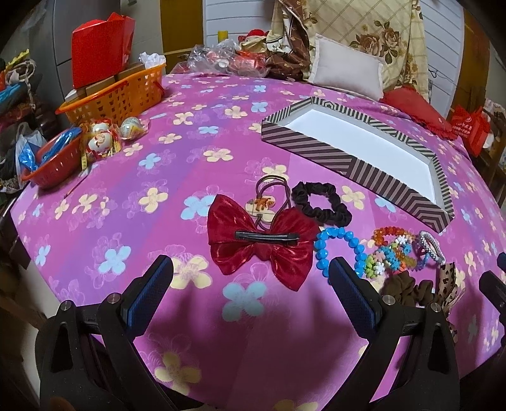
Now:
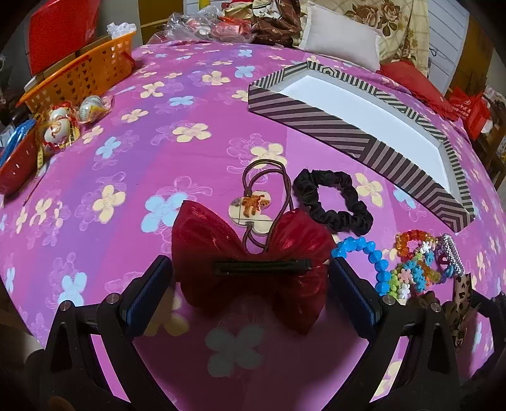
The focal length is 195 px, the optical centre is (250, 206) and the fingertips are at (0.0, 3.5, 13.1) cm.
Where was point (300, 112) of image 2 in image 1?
[301, 140]
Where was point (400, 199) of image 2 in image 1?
[381, 204]
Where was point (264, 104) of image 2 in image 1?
[274, 135]
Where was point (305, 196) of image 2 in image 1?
[298, 198]
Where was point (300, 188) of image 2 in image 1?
[295, 193]
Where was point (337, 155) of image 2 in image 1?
[328, 173]
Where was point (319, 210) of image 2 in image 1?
[308, 207]
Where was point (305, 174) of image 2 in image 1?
[300, 185]
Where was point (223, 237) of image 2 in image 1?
[242, 218]
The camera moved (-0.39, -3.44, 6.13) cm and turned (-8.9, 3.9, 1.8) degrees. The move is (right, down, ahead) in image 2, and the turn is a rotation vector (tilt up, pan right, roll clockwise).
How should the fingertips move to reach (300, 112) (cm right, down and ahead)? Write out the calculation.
Same point in image 1: (301, 140)
Lens distortion: too large to triangulate
Estimated depth ~ 18.7 cm
Right of the camera ~ 5.4 cm
Down from the camera ~ -10.2 cm
Offset = (right, down, depth) - fingertips = (5.4, -10.2, 18.7) - (0.0, 3.5, 13.1) = (5.4, -13.7, 5.6) cm
Between the fingers? no
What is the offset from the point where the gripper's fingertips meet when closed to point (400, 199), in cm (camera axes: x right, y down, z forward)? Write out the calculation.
Same point in image 1: (381, 204)
Lens distortion: too large to triangulate
Estimated depth ~ 16.6 cm
Right of the camera ~ 16.4 cm
Down from the camera ~ -0.9 cm
Offset = (right, down, depth) - fingertips = (16.4, -0.9, 16.6) - (0.0, 3.5, 13.1) = (16.4, -4.4, 3.5) cm
Between the fingers? no
